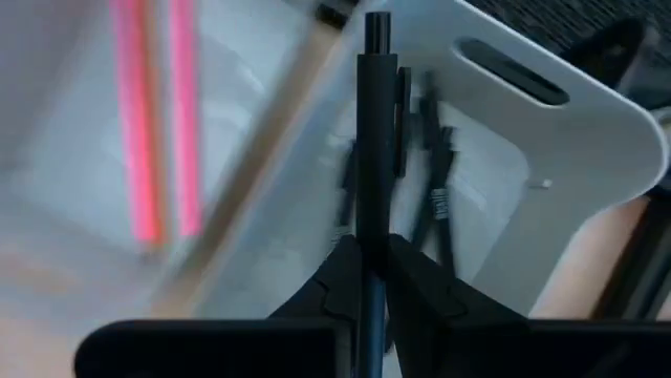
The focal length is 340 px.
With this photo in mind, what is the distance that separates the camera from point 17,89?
18.2cm

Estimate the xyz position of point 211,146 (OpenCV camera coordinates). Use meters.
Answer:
(-0.076, -0.027, 0.204)

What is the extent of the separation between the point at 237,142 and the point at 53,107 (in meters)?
0.112

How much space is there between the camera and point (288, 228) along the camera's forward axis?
20.6 cm

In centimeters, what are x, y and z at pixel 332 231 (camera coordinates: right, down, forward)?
(-0.2, 2.5, 20.7)

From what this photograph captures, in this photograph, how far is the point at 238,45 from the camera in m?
0.204

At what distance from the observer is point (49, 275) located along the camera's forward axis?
207mm

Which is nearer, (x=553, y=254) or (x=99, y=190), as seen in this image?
(x=553, y=254)

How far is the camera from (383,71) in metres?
0.086

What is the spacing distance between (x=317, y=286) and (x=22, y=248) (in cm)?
23.3

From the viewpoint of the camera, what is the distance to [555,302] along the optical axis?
21.1cm

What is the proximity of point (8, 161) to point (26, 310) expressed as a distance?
92 mm

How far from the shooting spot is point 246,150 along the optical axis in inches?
8.07

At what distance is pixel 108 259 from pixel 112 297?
0.024m

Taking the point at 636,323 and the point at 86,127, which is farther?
the point at 86,127

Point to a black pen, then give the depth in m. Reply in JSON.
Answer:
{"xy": [372, 167], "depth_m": 0.091}

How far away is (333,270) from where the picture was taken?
0.078 metres

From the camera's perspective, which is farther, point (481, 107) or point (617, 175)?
point (481, 107)
